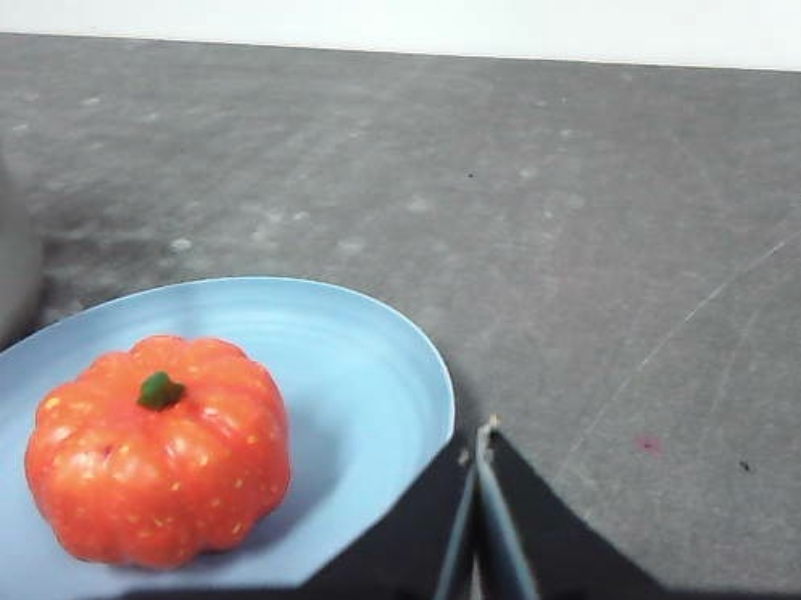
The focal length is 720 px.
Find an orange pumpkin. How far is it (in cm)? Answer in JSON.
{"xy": [158, 458], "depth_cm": 21.9}
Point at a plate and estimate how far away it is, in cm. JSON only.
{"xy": [365, 386], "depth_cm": 32.0}
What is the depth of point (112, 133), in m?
0.58
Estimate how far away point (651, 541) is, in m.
0.26
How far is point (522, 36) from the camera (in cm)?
74.1
